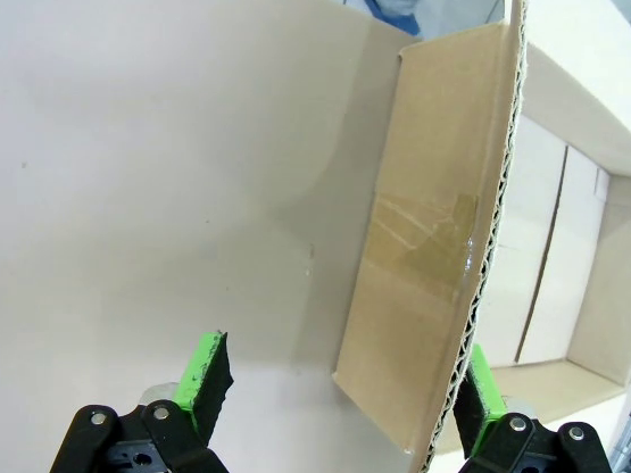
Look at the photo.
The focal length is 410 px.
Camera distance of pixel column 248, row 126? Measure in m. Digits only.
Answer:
0.251
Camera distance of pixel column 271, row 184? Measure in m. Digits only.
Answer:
0.261
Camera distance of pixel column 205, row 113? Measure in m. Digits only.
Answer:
0.239
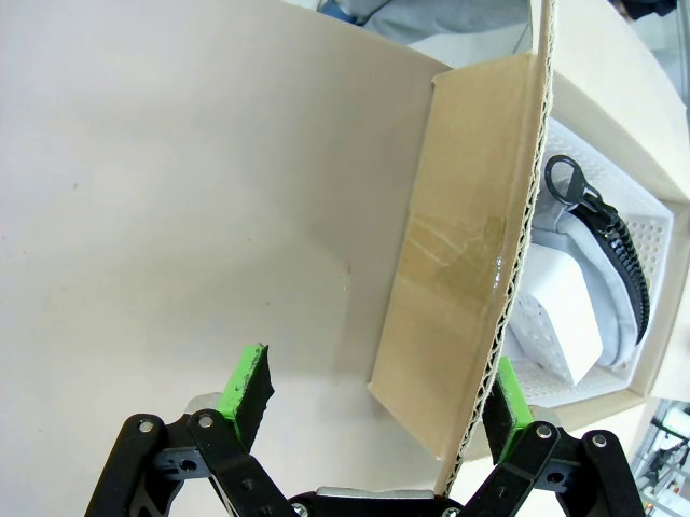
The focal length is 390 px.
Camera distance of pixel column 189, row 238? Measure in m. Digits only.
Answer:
0.227
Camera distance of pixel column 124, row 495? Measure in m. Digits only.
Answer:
0.065
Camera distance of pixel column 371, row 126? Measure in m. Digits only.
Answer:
0.268
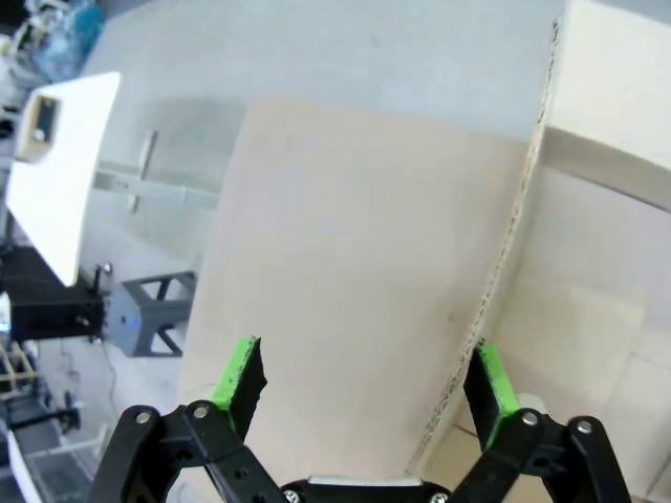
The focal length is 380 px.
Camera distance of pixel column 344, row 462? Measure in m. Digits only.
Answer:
0.377
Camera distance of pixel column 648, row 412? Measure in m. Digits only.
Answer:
0.239
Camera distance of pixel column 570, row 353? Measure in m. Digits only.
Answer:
0.279
